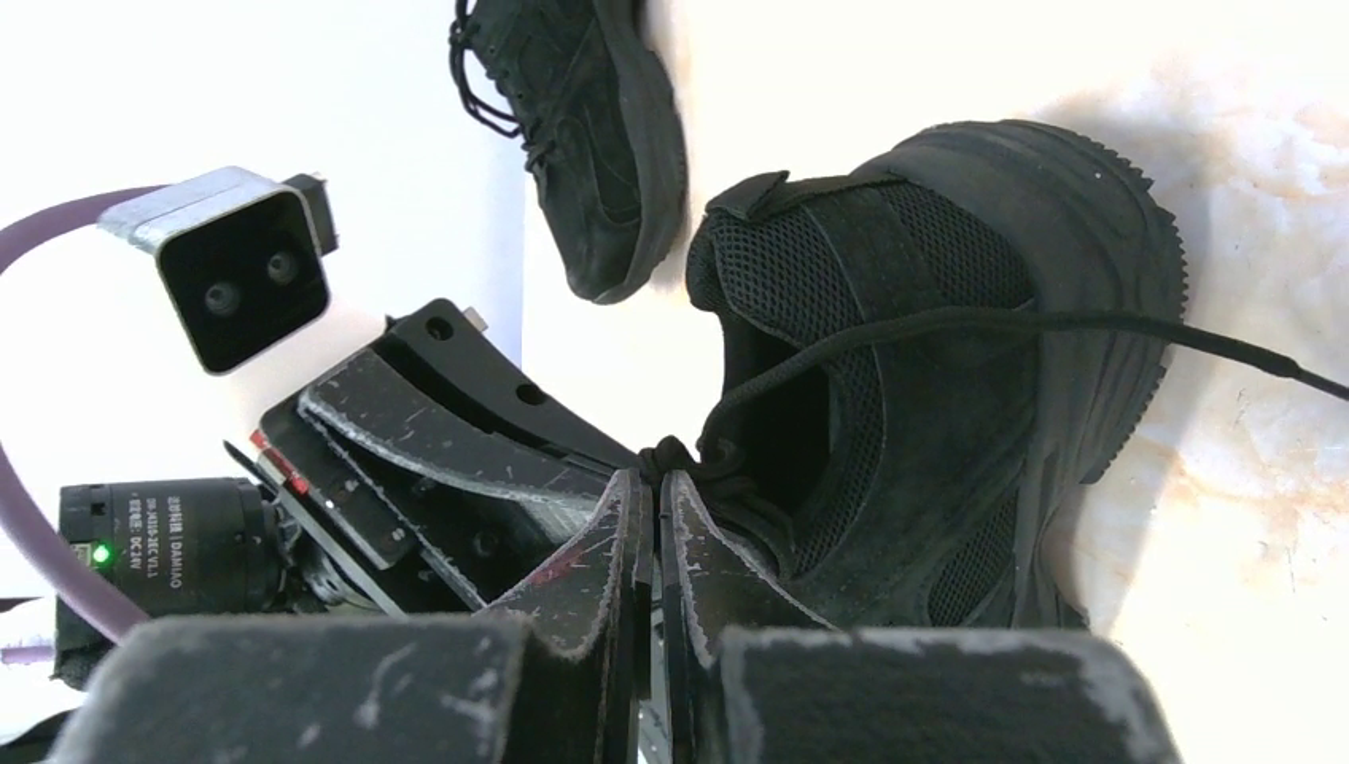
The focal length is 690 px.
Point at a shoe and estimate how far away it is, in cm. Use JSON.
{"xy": [573, 67], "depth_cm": 38.1}
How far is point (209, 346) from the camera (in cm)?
17.2
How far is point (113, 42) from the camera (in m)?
0.556
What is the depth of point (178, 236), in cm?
15.6
